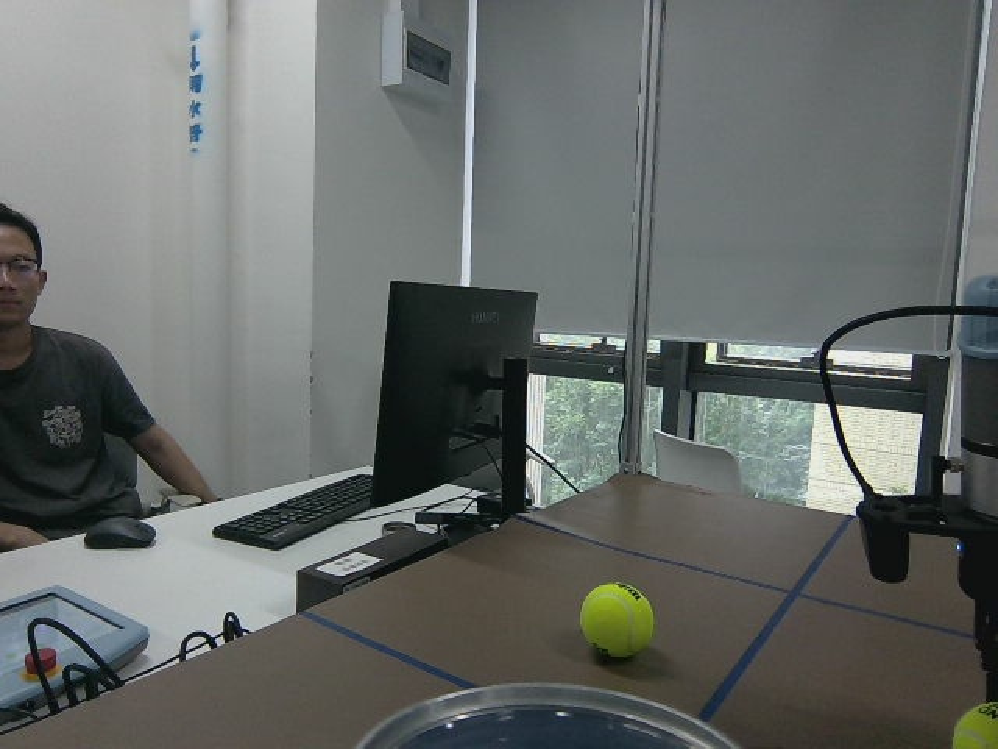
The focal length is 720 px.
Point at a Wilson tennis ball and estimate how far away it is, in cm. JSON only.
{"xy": [615, 617], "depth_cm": 65.8}
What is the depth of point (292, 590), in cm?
102.8
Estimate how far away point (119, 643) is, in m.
0.812
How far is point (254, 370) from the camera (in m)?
2.484
